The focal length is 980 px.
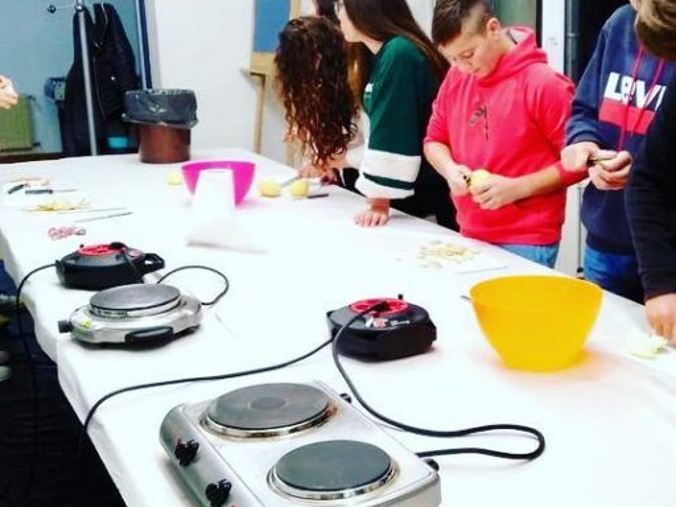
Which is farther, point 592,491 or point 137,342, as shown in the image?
point 137,342

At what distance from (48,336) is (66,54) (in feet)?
24.8

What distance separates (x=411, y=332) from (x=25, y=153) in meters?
8.01

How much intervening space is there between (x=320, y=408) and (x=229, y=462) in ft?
0.50

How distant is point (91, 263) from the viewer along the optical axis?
2028mm

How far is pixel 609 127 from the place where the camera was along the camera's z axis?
7.29ft

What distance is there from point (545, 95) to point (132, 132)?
4.11 meters

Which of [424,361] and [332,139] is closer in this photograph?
[424,361]

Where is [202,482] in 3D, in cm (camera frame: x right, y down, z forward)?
(-14, 25, 107)

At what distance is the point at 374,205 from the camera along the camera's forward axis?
8.68 ft

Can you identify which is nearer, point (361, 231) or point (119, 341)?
point (119, 341)

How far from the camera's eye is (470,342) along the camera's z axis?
5.33 ft

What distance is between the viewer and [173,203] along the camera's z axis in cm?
296

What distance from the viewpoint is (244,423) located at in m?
1.15

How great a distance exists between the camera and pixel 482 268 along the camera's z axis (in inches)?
81.6

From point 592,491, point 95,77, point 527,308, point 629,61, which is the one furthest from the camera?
point 95,77

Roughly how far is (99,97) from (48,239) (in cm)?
387

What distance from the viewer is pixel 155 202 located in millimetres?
2983

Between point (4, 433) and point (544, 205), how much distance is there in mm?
1849

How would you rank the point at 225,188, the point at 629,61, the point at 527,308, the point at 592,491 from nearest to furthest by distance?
the point at 592,491 < the point at 527,308 < the point at 629,61 < the point at 225,188

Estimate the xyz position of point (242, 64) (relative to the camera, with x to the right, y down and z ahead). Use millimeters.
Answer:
(-531, -1066, 5620)

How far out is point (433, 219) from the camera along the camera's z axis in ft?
9.41

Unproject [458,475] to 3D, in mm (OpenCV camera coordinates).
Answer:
(143, 264, 1153)
